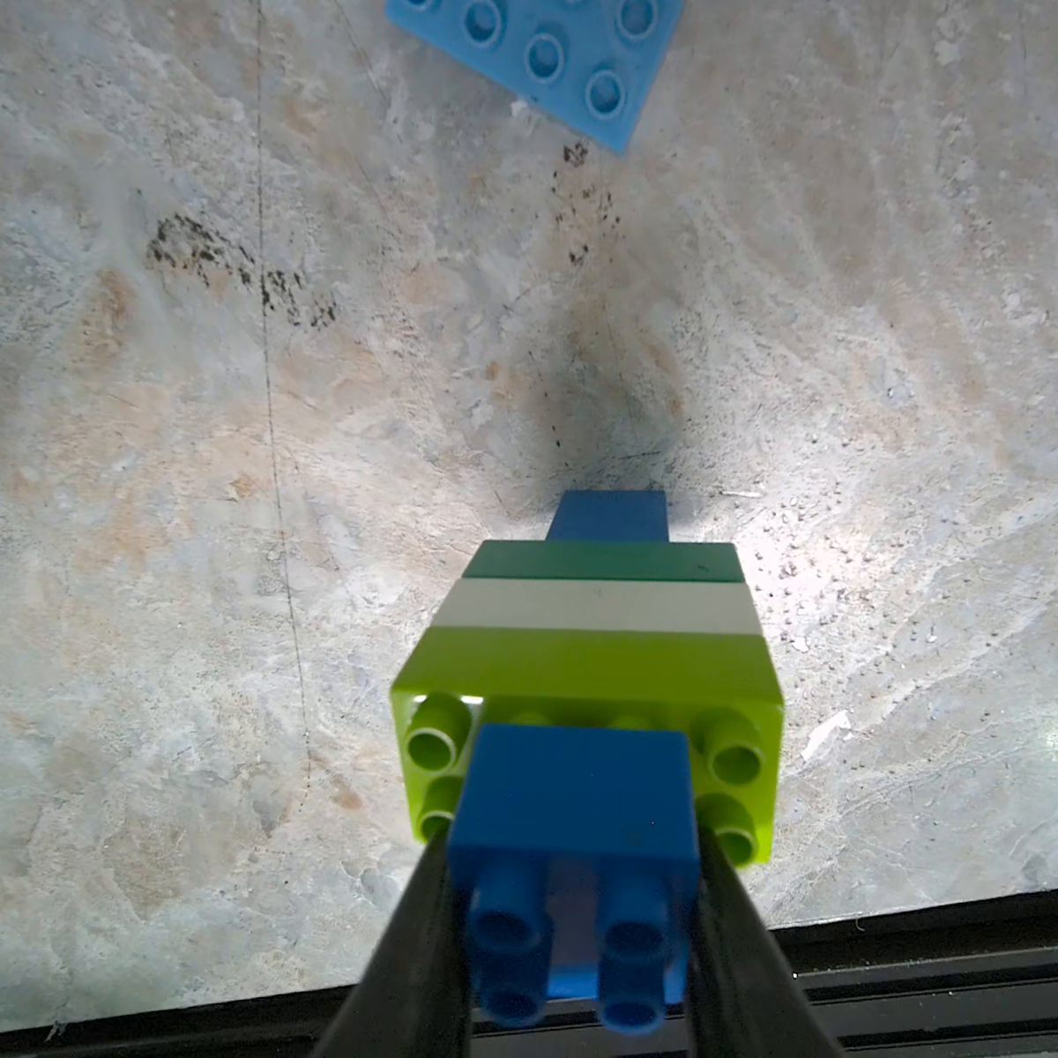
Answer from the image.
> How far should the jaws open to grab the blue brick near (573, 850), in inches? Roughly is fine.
1 in
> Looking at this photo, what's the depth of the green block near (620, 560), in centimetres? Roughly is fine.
13 cm
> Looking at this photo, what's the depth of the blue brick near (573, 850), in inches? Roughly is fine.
3 in
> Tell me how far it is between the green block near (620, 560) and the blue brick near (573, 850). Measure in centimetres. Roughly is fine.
7 cm
